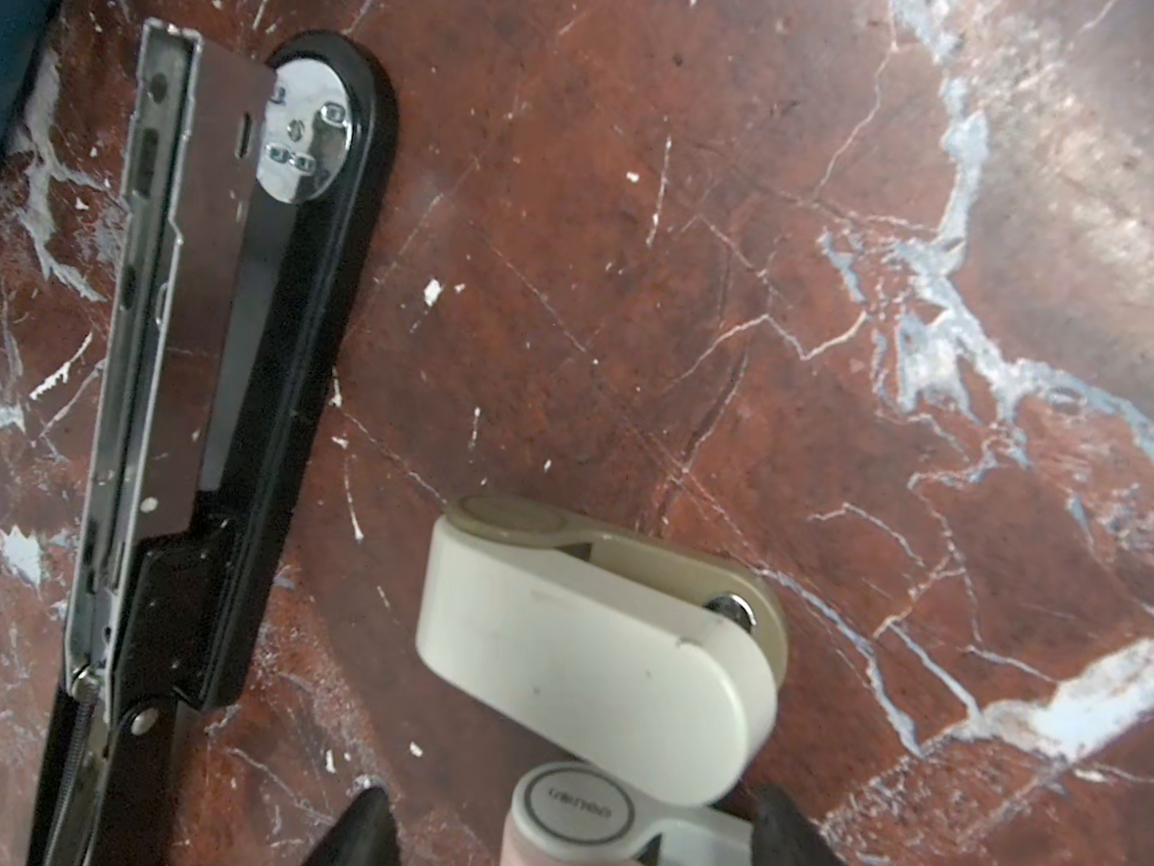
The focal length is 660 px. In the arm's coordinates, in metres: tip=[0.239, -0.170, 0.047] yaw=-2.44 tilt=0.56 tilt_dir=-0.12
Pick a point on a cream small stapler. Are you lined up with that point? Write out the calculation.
Cream small stapler: pixel (612, 636)
Spot straight below the gripper: (650, 699)
Gap right in the image ≈ 0.005 m (as if seen from straight overhead; perspective puts the point's pixel left of the landing spot)
Gap up in the image ≈ 0.026 m
Image right, in the arm's axes = (cos(yaw), sin(yaw)) = (cos(-2.44), sin(-2.44)) = (-0.764, -0.645)
Image up, in the arm's axes = (-sin(yaw), cos(yaw)) = (0.645, -0.764)
Move = gap right × image right + gap up × image up = 0.005 × (-0.764, -0.645) + 0.026 × (0.645, -0.764) = (0.013, -0.023) m
New position = tip + move = (0.239, -0.170) + (0.013, -0.023) = (0.252, -0.193) m
Distance to move = √(0.013² + (-0.023)²) = 0.026 m
Lined up (within 0.02 m)? 0.026 ≥ 0.02, so no
